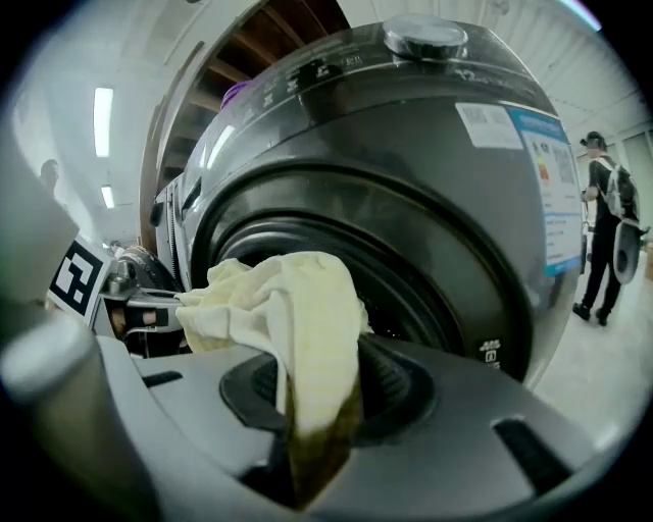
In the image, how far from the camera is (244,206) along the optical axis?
13.7 cm

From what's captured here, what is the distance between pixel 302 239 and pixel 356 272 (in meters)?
0.049

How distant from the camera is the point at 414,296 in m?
0.103

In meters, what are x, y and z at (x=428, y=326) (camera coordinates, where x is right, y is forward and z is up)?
(0.067, 0.090, -0.047)

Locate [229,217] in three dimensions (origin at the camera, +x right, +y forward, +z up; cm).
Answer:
(-11.1, 14.6, 4.4)

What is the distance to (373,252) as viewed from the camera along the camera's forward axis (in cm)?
11.1

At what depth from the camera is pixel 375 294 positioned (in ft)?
0.355

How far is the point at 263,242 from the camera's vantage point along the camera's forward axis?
130mm

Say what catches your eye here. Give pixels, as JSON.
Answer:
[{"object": "cloth", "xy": [297, 317]}, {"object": "person", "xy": [607, 240]}]

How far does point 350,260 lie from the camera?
0.364 ft

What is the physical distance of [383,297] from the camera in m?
0.107

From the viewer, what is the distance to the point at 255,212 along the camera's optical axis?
0.132 metres

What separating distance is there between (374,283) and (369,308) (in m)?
0.020

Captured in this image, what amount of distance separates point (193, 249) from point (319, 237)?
0.192m
